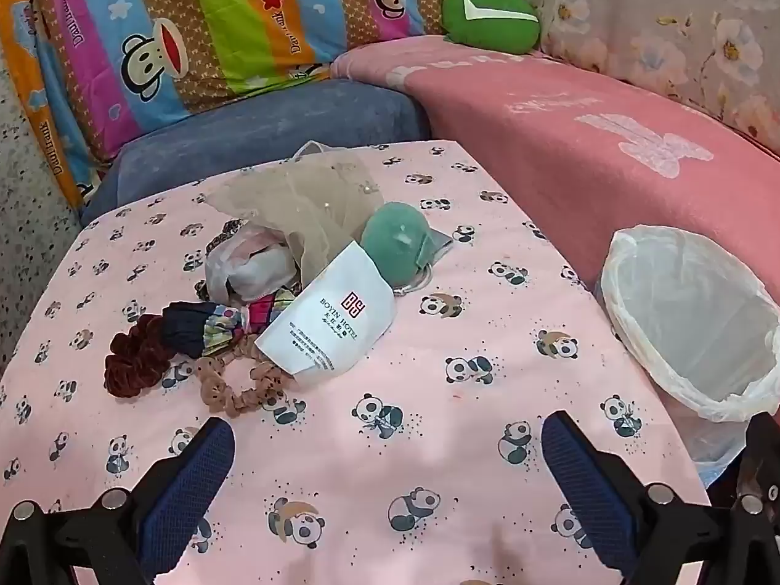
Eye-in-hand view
- If the camera had to face the white bag at (698,318) squarely, which way would it rotate, left or right?
= right
- Say the crumpled plastic bag at (247,269) is blown rightward. Does it drift toward the middle or the edge of the image?
= the middle
- To put the white bag at (698,318) at the image centre by turning the camera, should the camera turn right or left?
= right
- To push the crumpled plastic bag at (247,269) off the farther of the photo's left and right edges, which side of it do I poke, right or left?
= left
